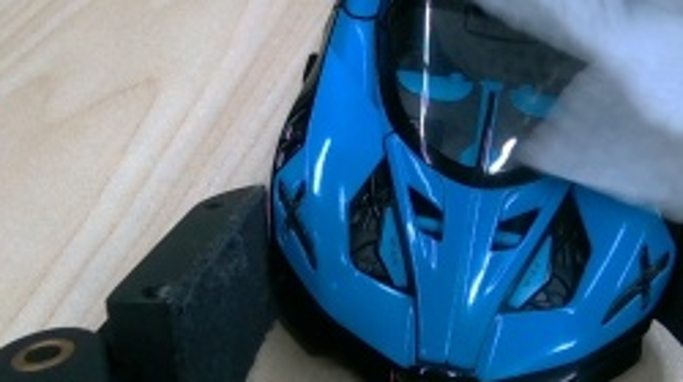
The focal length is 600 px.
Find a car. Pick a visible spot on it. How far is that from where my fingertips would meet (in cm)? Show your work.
Where the fingertips would meet: at (465, 224), depth ≈ 11.4 cm
Car: at (474, 274), depth ≈ 8.1 cm
Forward = object depth − fingertip depth = 8.1 − 11.4 = -3.3 cm
Right of the fingertips ≈ -0.2 cm
Down from the fingertips ≈ 0.5 cm
Total distance = √(forward² + right² + down²) = √((-3.3)² + (-0.2)² + 0.5²) = 3.3 cm
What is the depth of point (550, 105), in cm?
8.8
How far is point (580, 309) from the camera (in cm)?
8.1
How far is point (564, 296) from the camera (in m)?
0.081
